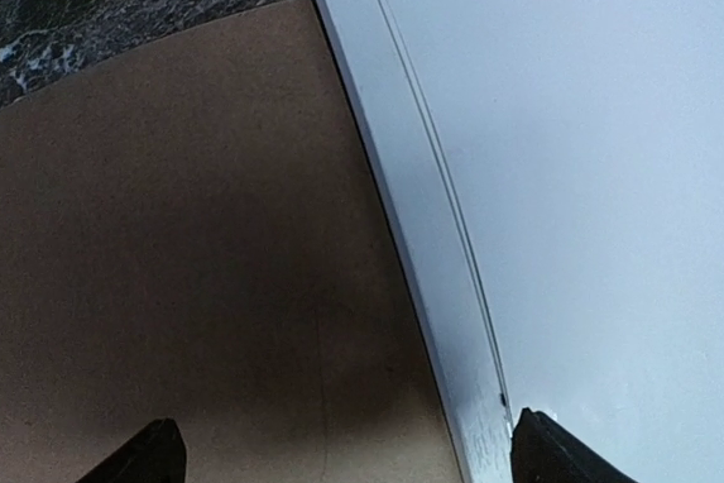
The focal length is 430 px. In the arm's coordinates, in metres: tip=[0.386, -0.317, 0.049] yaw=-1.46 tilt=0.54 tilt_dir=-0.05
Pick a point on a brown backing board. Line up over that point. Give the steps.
Brown backing board: pixel (168, 242)
Going straight down, the gripper lands at: (339, 406)
Gap right in the image ~ -0.050 m
Gap up in the image ~ 0.051 m
Image right, in the arm's axes = (cos(yaw), sin(yaw)) = (cos(-1.46), sin(-1.46)) = (0.111, -0.994)
Image up, in the arm's axes = (-sin(yaw), cos(yaw)) = (0.994, 0.111)
Move = gap right * image right + gap up * image up = -0.050 * (0.111, -0.994) + 0.051 * (0.994, 0.111) = (0.045, 0.055) m
Target = tip + move = (0.386, -0.317) + (0.045, 0.055) = (0.431, -0.262) m
Distance to move = sqrt(0.045**2 + 0.055**2) = 0.071 m
Lined up before the move (within 0.02 m)? 0.071 >= 0.02, so no
